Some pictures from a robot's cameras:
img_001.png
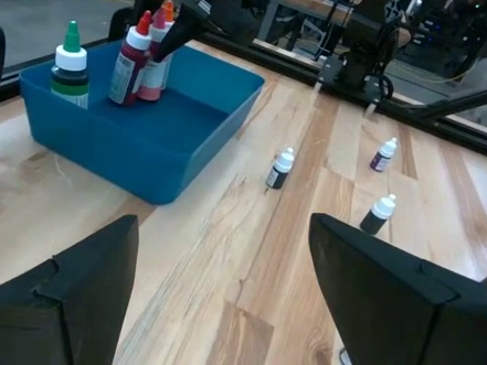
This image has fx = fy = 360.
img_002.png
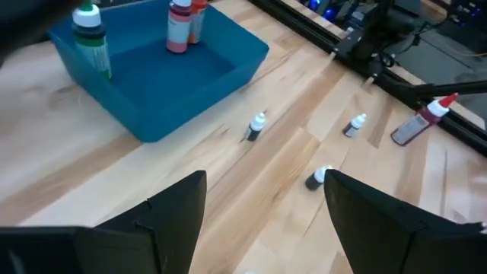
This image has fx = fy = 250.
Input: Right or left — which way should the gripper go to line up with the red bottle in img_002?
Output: right
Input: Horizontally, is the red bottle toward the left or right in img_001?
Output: left
